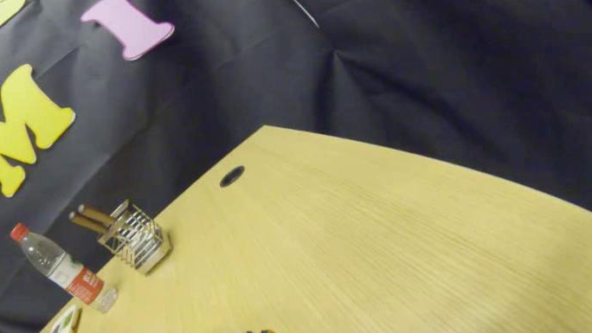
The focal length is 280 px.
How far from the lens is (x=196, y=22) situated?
68.5 centimetres

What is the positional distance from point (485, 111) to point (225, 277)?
2.058 feet

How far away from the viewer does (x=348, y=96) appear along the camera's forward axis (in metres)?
0.874

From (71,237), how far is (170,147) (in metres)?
0.442

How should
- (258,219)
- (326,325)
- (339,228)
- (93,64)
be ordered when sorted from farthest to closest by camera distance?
(93,64)
(258,219)
(339,228)
(326,325)

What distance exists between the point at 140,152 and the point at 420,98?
0.772 metres

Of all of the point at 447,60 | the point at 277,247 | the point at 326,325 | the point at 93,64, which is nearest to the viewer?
the point at 326,325

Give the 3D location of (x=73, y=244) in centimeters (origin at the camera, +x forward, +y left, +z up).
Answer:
(60.5, 66.6, -23.7)

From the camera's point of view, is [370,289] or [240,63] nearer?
[370,289]

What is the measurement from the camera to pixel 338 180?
32.3 cm

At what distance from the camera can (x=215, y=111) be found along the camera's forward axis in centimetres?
77.3

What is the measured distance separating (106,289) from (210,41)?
768mm

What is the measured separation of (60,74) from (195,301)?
0.808 metres

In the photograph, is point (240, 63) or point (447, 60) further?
point (240, 63)

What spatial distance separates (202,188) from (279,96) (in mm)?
436

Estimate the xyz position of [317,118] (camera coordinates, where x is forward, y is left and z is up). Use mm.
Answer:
(894, -70, 182)

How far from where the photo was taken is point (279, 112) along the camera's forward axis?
33.26 inches

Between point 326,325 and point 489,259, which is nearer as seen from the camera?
point 489,259

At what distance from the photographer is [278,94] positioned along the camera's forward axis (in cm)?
83.1

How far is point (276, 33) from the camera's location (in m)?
0.783

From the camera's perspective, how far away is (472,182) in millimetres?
207

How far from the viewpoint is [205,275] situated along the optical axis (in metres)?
0.301

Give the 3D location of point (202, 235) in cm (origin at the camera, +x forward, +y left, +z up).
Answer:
(39.1, 14.1, -11.7)
